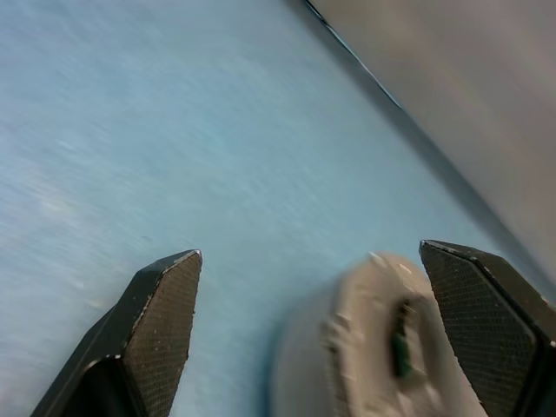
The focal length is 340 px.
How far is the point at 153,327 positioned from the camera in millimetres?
71

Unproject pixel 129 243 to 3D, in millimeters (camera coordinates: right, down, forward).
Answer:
(-62, 13, 141)

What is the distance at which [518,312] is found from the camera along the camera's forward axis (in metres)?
0.065

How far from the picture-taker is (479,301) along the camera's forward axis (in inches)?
3.02

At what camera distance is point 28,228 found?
0.121m

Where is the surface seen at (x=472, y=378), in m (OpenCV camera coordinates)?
(0.045, 0.040, 0.081)

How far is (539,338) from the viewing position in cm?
6.1

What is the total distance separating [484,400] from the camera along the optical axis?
0.076 m

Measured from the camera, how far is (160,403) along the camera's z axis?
0.071 meters

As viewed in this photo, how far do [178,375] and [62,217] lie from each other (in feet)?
0.274

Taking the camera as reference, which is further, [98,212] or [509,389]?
[98,212]

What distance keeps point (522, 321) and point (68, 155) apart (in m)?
0.165

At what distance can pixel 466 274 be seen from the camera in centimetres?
8.2

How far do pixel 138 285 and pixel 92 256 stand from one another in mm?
67

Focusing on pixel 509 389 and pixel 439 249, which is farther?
pixel 439 249

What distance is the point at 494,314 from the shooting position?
0.071 m

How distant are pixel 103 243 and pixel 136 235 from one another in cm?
1.4

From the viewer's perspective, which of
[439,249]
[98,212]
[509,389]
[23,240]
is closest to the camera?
[509,389]

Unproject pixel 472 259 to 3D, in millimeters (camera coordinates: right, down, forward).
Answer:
(45, 11, 81)

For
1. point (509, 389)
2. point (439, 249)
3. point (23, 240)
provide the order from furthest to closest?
point (23, 240)
point (439, 249)
point (509, 389)

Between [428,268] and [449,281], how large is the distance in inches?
0.50

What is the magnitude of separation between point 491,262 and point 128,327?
0.079m

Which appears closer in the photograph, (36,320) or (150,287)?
(150,287)
